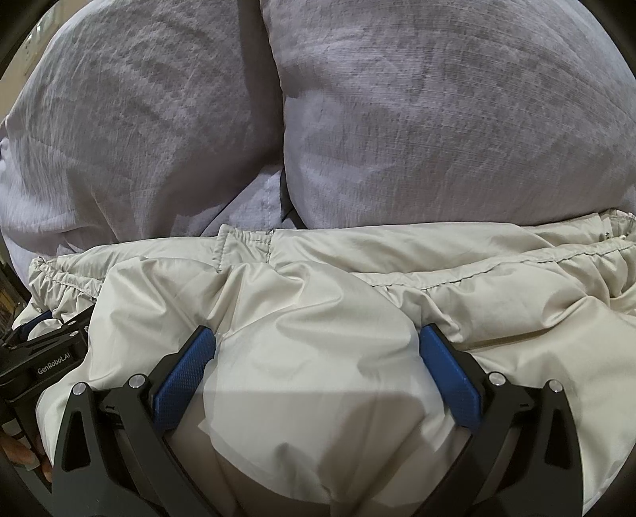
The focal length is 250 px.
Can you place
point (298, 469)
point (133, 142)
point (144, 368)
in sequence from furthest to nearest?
point (133, 142) → point (144, 368) → point (298, 469)

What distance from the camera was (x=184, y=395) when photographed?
0.072 m

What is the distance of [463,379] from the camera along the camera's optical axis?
0.064 meters

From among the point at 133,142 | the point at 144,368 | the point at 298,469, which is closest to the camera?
the point at 298,469

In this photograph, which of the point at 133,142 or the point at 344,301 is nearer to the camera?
the point at 344,301

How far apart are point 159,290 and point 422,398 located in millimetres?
130

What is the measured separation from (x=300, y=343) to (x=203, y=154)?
0.124 meters

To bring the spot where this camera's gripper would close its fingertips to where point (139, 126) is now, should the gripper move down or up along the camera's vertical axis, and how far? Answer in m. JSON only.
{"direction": "up", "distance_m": 0.124}

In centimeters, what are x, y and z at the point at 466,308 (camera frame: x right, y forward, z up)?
(6.9, 9.3, -2.2)

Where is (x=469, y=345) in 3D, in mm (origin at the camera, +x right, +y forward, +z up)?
(74, 94, -41)

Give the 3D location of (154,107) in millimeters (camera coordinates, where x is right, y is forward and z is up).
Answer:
(-103, 109, 98)

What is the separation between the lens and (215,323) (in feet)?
0.357

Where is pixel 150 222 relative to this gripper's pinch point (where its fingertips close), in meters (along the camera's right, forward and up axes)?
(-0.114, 0.009, 0.062)

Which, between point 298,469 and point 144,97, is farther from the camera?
point 144,97

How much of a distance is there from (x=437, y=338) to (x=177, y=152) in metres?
0.174

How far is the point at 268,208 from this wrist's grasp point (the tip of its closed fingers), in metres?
0.073

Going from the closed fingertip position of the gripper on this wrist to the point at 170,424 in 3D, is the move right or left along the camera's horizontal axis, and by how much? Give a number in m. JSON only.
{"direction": "left", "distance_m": 0.049}

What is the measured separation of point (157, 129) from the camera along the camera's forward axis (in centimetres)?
11.9

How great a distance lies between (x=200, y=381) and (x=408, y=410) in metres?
0.084

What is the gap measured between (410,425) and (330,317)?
0.053 metres

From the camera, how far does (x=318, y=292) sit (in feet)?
0.331

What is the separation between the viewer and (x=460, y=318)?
0.312 feet

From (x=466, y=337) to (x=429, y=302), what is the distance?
0.027 meters

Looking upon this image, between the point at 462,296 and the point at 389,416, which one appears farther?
the point at 462,296

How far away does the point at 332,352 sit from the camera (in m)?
0.086

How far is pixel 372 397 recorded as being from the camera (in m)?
0.075

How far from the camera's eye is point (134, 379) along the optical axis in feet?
0.198
